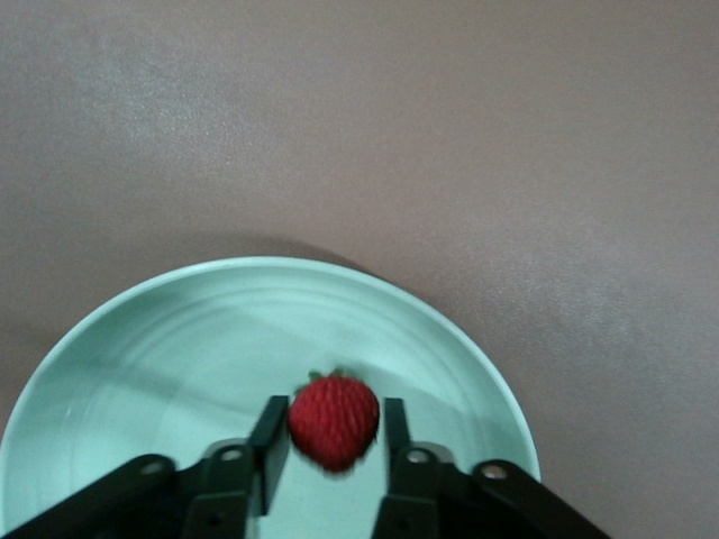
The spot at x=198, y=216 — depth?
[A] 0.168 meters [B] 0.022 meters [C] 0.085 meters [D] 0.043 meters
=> [A] 0.168 meters
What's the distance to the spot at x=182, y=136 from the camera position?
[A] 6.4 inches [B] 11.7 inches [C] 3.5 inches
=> [A] 6.4 inches
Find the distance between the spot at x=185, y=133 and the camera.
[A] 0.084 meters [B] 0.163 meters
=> [B] 0.163 meters
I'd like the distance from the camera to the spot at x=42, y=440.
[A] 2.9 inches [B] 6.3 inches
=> [B] 6.3 inches
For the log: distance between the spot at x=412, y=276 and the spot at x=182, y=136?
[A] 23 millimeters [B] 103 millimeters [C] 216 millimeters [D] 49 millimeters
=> [B] 103 millimeters
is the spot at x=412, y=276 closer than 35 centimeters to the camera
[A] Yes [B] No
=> [A] Yes
